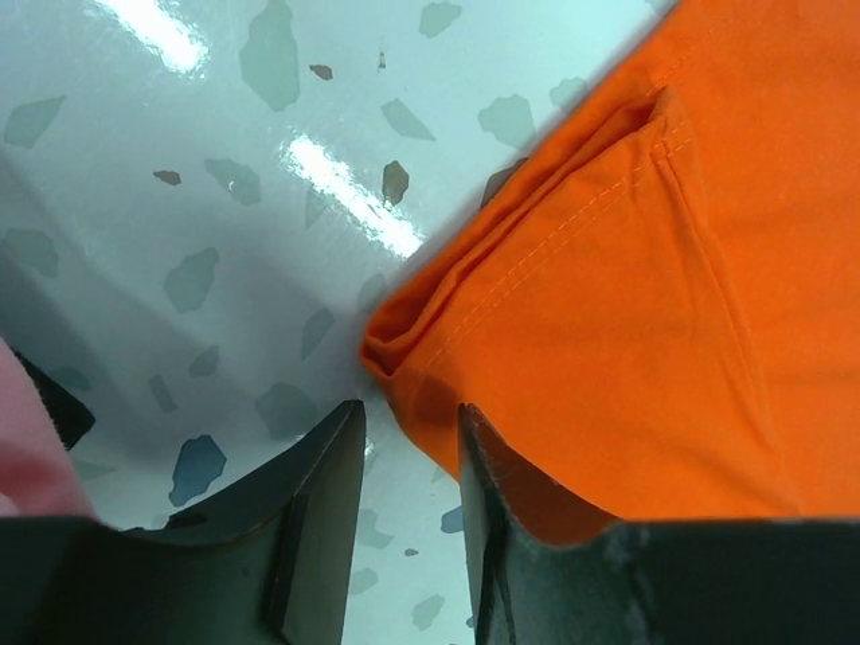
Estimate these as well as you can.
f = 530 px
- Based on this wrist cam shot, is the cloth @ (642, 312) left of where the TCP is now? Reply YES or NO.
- NO
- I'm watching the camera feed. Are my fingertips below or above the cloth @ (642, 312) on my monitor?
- below
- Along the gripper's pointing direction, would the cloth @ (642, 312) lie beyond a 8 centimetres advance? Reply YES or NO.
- NO
